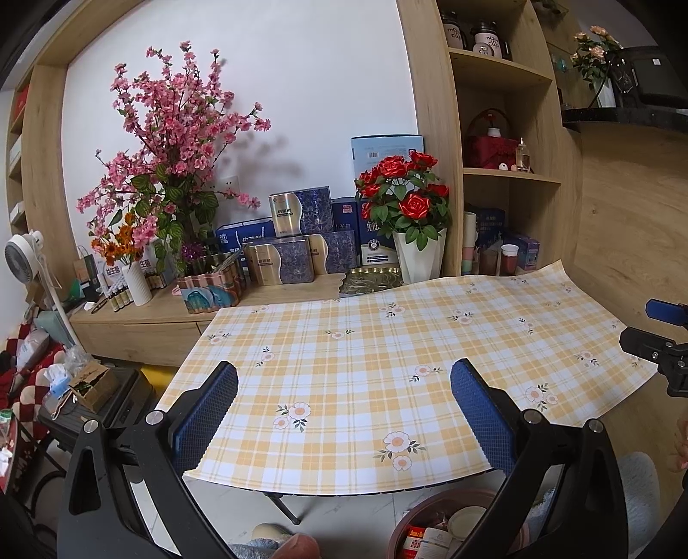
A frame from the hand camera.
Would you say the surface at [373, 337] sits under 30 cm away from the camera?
No.

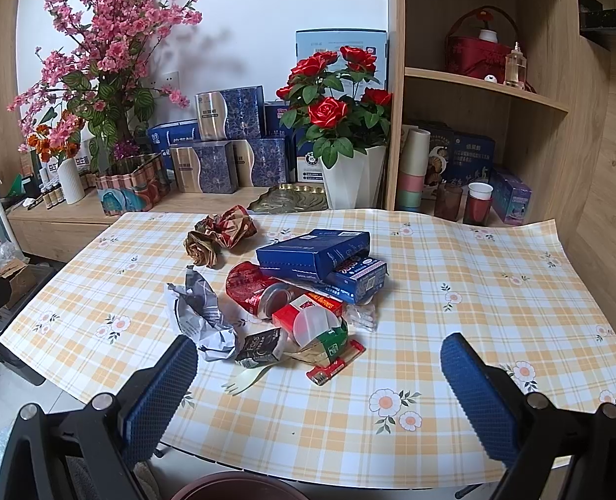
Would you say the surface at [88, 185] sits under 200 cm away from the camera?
Yes.

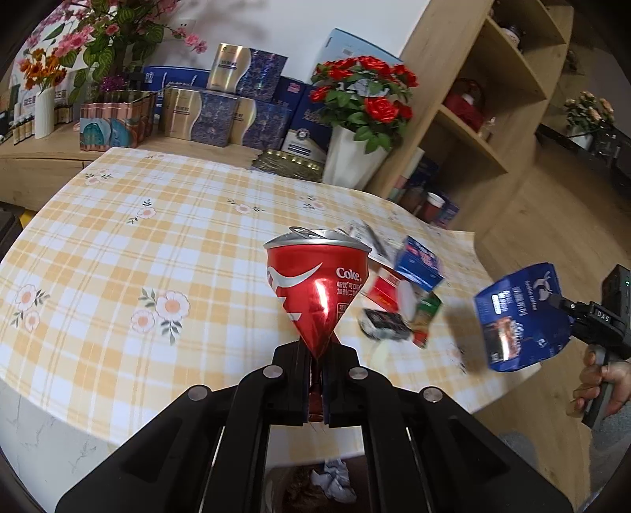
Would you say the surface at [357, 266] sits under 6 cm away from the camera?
No.

